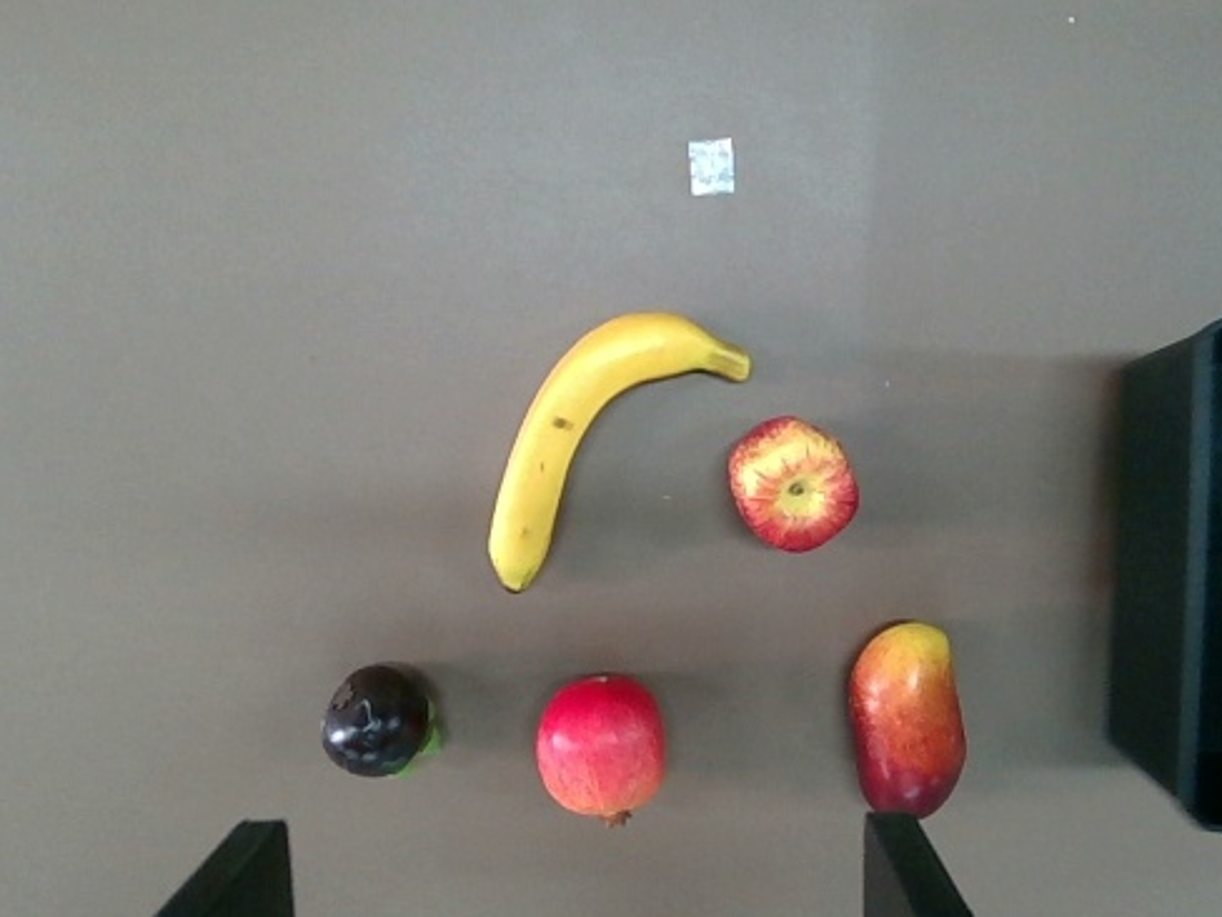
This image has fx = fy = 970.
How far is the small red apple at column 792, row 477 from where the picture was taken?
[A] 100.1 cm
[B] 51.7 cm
[B]

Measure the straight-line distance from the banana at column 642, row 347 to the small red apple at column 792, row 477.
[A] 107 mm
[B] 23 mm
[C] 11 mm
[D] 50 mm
[A]

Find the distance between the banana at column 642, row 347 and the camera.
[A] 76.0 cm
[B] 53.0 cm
[B]

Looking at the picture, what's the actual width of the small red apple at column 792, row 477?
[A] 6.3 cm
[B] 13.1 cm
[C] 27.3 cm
[A]

